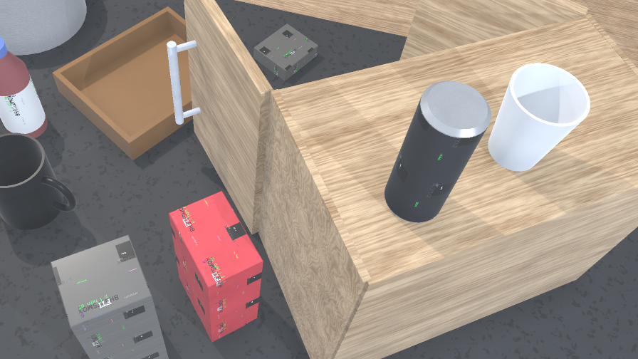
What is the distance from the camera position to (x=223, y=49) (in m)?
0.660

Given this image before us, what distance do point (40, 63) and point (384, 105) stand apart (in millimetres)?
628

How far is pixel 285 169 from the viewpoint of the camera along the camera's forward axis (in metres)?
0.640

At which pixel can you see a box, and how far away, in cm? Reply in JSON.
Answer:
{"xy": [110, 303], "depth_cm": 57.0}

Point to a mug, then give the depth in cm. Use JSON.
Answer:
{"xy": [33, 193], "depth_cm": 76.6}

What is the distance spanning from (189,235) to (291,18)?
0.569 meters

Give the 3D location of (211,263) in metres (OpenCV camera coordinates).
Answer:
(-0.111, 0.087, 0.639)

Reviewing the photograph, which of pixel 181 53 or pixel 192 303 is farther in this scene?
pixel 181 53

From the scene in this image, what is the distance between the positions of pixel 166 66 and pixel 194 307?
1.363ft

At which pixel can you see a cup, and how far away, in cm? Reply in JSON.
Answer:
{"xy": [544, 100], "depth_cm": 58.0}

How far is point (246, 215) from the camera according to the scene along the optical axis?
0.840m

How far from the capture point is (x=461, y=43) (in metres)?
0.848

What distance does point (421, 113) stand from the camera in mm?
448

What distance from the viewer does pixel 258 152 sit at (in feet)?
2.269

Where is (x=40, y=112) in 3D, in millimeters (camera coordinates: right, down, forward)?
(-397, -95, 882)

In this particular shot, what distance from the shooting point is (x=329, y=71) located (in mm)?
1041

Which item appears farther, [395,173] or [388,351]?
[388,351]

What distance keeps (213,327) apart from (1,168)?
357mm

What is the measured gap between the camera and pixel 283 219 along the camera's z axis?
0.707 meters
